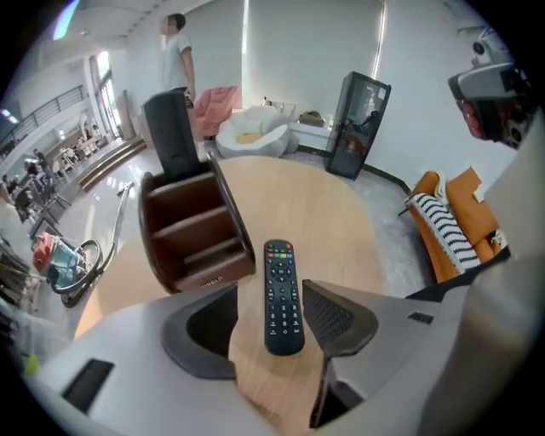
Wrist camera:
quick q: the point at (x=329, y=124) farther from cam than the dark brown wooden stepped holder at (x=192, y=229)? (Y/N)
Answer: Y
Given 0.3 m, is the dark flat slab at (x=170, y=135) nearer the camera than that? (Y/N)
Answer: Y
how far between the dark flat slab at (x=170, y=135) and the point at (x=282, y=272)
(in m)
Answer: 0.220 m
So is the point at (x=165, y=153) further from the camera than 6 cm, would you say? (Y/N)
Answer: Y
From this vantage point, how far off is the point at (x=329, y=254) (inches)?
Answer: 8.1 in
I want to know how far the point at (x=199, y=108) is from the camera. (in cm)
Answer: 142.3 cm
